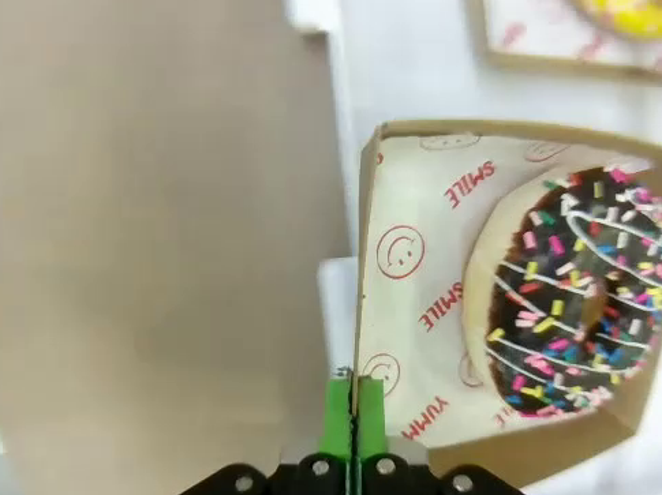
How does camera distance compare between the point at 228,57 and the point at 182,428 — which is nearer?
the point at 228,57

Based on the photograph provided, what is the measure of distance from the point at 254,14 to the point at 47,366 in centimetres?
24.3

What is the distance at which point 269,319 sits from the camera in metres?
0.257

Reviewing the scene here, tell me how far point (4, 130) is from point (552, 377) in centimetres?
31.2

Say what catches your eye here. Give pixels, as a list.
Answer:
- brown paper box (365,248)

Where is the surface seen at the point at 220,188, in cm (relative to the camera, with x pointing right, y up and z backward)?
(-5.5, 3.0, -24.3)

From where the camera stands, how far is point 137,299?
0.853 ft

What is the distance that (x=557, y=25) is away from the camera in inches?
7.99

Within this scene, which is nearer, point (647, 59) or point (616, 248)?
point (616, 248)

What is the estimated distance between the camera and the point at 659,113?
0.208 metres

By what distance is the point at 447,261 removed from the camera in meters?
0.177

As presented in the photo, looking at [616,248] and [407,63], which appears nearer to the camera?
[616,248]

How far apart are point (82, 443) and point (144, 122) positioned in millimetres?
214

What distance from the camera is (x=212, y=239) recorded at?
0.818 feet

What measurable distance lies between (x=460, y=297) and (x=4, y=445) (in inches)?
13.30

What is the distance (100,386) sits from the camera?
27.5 centimetres

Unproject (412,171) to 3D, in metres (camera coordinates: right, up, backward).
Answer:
(0.028, 0.026, -0.166)

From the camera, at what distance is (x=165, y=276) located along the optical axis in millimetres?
256
